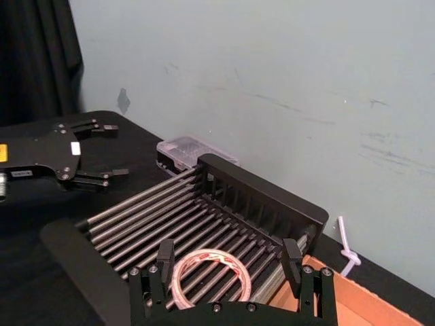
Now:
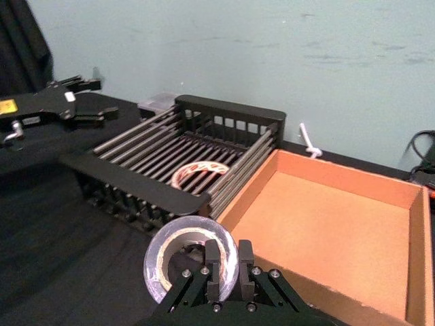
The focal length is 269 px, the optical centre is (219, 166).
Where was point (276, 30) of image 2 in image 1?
[334, 108]
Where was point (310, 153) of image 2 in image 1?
[347, 260]
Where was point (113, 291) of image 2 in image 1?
out of view
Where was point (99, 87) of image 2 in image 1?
[114, 135]
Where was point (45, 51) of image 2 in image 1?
[78, 59]
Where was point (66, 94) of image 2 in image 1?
[72, 143]
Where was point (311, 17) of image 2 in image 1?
[381, 106]
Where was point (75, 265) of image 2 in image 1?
out of view
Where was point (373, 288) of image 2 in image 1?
out of view
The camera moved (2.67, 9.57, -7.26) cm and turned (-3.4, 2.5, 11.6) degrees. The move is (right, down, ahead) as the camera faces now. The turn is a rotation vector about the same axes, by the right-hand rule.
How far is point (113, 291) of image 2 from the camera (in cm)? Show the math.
In image 1: out of view, so can't triangulate
Estimated depth ≈ 27.4 cm
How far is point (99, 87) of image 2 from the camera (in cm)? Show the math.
In image 1: (114, 135)
Lens distortion: small
Without the rotation = (114, 135) rotated by (3.4, -2.5, -11.6) degrees = (94, 142)
Parallax in y = 142 - 87 = 55 px
Pixels from centre = 142 - 166 = -24 px
Depth = (focal length * move down - pixels from centre * move ahead) / parallax = (269 * 9.57 - (-24) * (-7.26)) / 55 = (2574.33 - 174.24) / 55 = 2400.09 / 55 = 43.6 cm
